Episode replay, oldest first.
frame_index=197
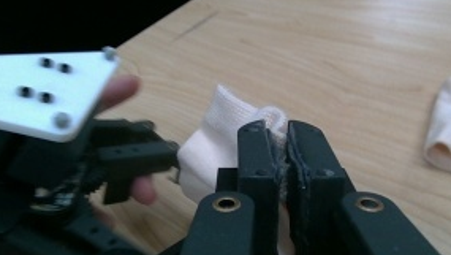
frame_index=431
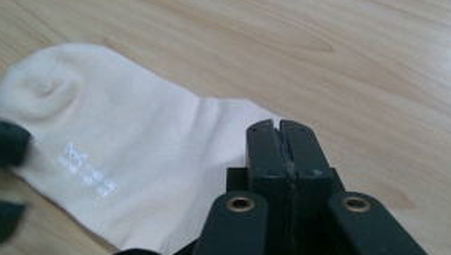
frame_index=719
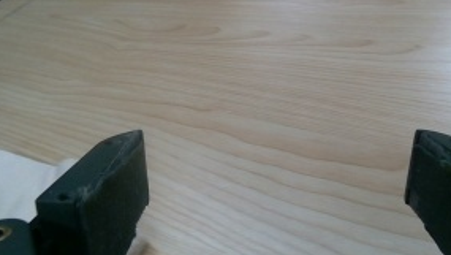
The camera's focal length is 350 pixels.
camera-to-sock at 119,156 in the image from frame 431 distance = 0.165 metres
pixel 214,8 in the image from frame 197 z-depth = 0.507 metres
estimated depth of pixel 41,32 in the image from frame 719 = 0.420 metres
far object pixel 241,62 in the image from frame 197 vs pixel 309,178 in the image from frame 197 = pixel 241,62 in the image from frame 197
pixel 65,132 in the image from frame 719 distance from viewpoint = 0.271 metres
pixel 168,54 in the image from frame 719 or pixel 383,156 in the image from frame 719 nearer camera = pixel 383,156 in the image from frame 719
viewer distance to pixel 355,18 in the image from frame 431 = 0.197 metres
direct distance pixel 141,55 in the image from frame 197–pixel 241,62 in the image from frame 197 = 0.148 metres
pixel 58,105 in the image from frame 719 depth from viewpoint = 0.301 metres
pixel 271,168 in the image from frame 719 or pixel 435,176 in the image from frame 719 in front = pixel 435,176 in the image from frame 719
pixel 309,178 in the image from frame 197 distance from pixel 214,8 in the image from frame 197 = 0.470 metres
